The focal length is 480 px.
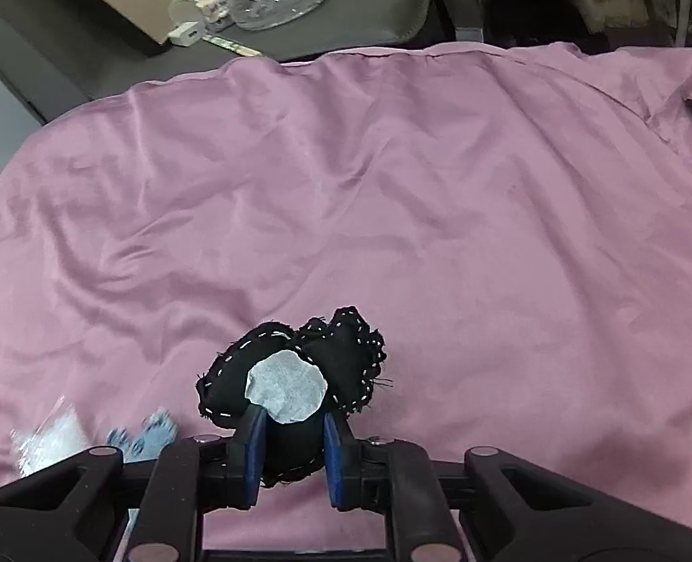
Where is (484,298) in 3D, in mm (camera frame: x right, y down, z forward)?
(64, 7, 216)

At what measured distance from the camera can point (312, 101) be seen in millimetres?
319

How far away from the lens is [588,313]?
0.639ft

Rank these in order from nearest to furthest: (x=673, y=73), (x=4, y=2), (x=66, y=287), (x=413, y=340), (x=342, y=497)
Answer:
(x=342, y=497) < (x=413, y=340) < (x=673, y=73) < (x=66, y=287) < (x=4, y=2)

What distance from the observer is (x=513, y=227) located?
0.23 metres

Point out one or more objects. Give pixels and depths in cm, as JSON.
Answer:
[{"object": "black stitched fabric toy", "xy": [295, 374], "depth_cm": 14.0}]

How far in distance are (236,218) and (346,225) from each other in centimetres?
7.7

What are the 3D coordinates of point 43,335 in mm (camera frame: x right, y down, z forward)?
(-224, 39, 306)

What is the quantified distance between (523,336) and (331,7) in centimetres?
43.1

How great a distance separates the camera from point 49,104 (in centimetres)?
125.7

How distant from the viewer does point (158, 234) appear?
31.2 cm

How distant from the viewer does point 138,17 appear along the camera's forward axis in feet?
1.74

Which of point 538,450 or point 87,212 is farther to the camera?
point 87,212

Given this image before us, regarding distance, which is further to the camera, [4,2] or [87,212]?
[4,2]

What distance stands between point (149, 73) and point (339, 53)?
0.33 m

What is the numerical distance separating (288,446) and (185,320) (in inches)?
6.24

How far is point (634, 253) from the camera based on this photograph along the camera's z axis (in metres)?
0.21

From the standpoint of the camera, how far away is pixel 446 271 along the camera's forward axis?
23.0cm
